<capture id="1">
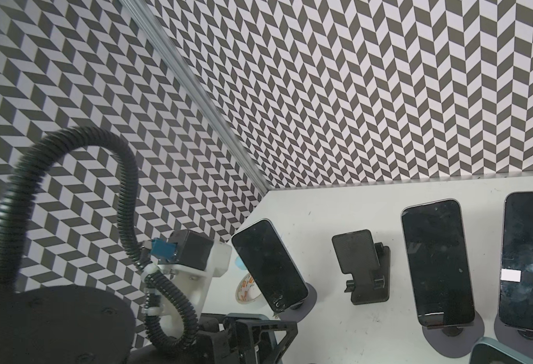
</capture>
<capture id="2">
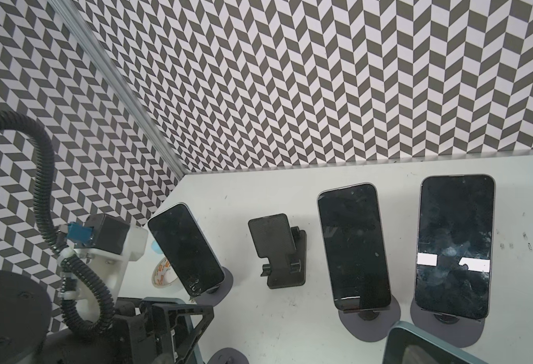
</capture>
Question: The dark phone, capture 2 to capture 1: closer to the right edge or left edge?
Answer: right edge

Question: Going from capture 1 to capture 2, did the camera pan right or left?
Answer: right

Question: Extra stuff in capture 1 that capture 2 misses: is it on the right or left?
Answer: left

